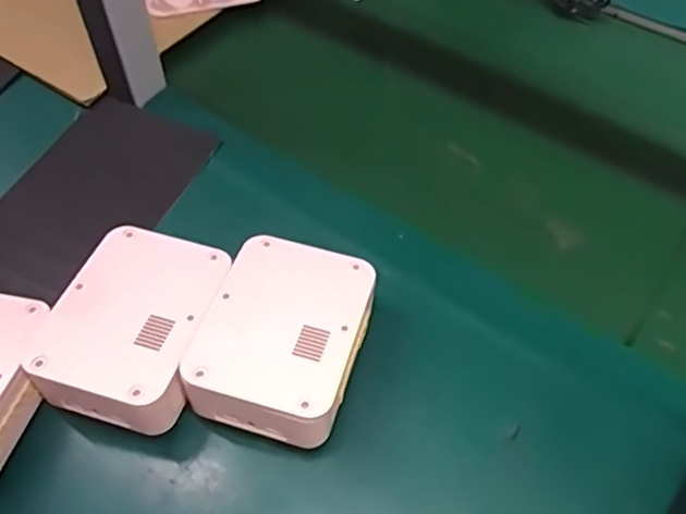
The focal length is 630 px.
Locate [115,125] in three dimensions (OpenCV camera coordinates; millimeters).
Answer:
(-209, -121, 579)

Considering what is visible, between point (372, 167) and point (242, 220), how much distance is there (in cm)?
12.8

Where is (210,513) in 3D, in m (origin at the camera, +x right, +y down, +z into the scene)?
(-0.085, 0.164, 0.403)

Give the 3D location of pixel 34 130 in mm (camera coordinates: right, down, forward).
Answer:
(-293, -120, 598)

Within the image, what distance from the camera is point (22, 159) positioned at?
1.986ft

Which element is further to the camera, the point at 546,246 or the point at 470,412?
the point at 546,246

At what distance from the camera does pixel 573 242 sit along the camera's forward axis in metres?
0.526

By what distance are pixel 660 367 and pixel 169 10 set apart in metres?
0.568

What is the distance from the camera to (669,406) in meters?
0.433

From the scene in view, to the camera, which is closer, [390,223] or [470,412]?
[470,412]

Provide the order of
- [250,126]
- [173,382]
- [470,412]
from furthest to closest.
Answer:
[250,126], [470,412], [173,382]

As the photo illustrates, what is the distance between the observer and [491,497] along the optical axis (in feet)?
1.309

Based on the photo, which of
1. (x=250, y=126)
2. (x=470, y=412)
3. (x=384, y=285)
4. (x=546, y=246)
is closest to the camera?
(x=470, y=412)

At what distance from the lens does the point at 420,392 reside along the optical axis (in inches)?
17.17

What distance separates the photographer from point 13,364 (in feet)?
1.305

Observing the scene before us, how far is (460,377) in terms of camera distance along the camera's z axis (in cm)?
44.2

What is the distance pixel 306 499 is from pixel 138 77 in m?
0.394

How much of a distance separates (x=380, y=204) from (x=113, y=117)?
26.1 cm

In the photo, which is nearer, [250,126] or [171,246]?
[171,246]

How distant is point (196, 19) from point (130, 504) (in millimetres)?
484

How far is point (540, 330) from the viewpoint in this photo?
468mm

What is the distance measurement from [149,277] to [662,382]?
36.6 centimetres

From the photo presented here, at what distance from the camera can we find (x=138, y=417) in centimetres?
38.9
